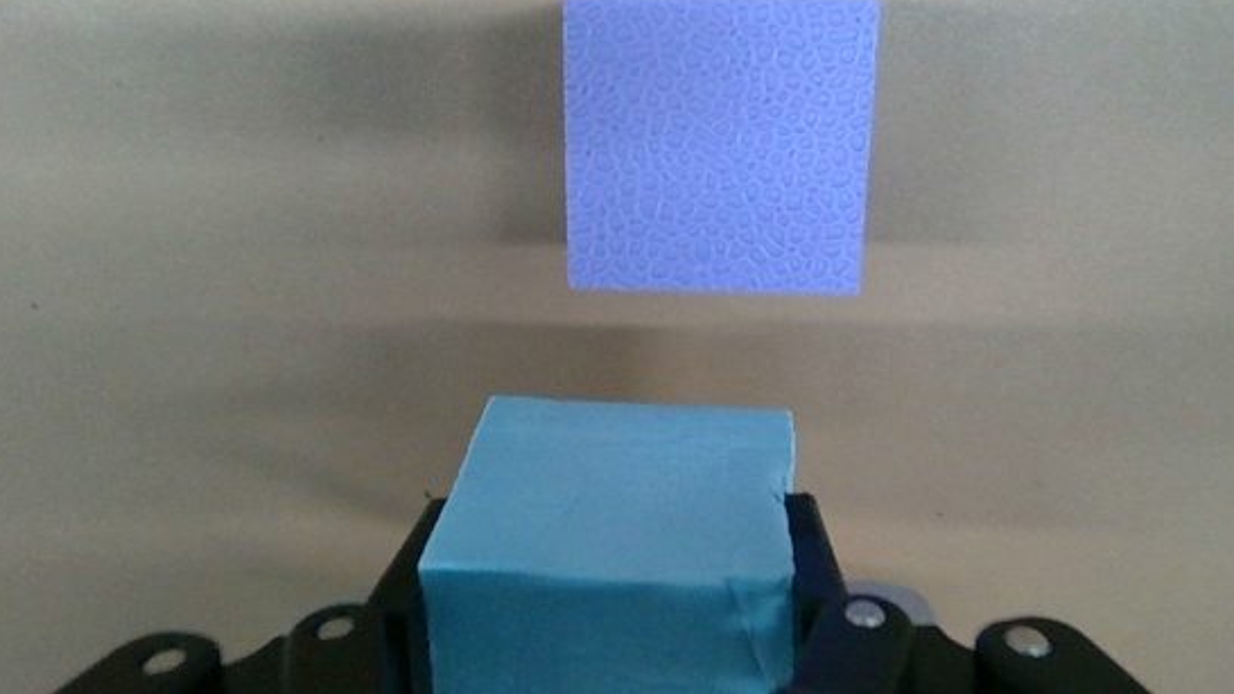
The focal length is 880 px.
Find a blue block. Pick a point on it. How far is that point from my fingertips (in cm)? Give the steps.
Where the fingertips would meet: at (623, 545), depth ~ 16.4 cm
Blue block: at (717, 109), depth ~ 16.6 cm
Ahead = object depth - fingertip depth = 16.6 - 16.4 = 0.2 cm
Right of the fingertips ~ 1.8 cm
Down from the fingertips ~ -8.2 cm
Distance = sqrt(ahead**2 + right**2 + down**2) = sqrt(0.2**2 + 1.8**2 + (-8.2)**2) = 8.4 cm
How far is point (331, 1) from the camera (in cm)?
22.4
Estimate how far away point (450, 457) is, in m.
0.261
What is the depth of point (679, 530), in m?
0.143
